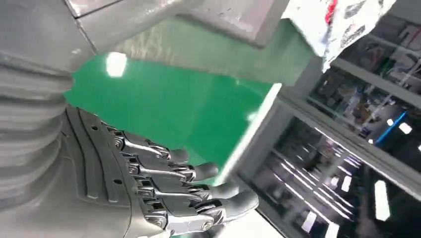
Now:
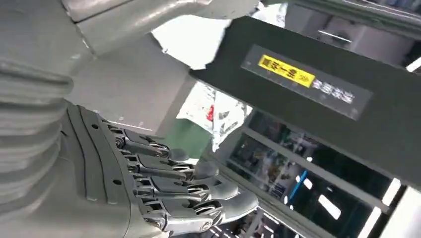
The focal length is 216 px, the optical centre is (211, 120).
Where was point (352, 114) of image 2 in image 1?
out of view
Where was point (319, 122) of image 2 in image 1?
out of view
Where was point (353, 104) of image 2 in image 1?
out of view
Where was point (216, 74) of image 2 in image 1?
out of view
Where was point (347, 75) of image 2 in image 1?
out of view
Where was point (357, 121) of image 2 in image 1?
out of view
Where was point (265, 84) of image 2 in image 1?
out of view
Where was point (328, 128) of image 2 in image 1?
out of view
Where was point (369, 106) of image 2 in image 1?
out of view
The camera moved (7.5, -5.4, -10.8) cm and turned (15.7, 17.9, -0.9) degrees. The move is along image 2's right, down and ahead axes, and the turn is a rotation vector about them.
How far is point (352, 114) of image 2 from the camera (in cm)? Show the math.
Match in image 1: out of view, so can't triangulate
Depth: about 31.9 cm
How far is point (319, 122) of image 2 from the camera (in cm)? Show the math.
Match in image 1: out of view, so can't triangulate
Depth: about 33.2 cm
